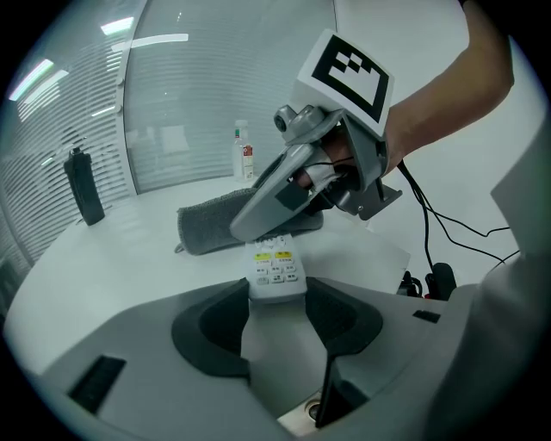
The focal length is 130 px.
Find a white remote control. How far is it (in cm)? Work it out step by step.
Pixel: (275, 269)
Edges: (268, 240), (280, 300)
Size in the image = √((280 - 268)² + (300 - 240)²) = 61 px
Real size ≈ 5.1 cm
Distance from the camera = focal length · real size / size in the image = 130 · 5.1 / 61 = 10.9 cm
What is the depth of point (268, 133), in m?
0.569
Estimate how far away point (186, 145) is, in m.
0.411
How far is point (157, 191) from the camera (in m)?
0.376
